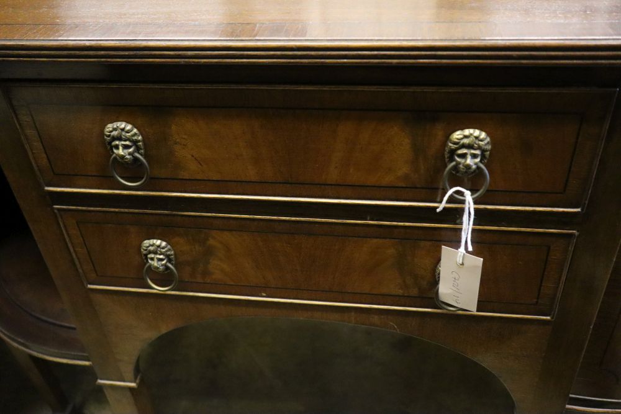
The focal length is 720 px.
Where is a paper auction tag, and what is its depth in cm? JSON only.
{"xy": [459, 279], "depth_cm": 74.9}
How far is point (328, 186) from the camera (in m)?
0.735
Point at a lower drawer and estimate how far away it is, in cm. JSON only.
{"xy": [316, 257], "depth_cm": 78.9}
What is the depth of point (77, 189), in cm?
78.3
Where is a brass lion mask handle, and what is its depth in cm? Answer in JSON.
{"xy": [467, 157], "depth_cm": 68.0}
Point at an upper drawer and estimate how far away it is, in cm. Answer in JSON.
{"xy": [321, 138], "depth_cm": 70.9}
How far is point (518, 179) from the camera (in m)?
0.697
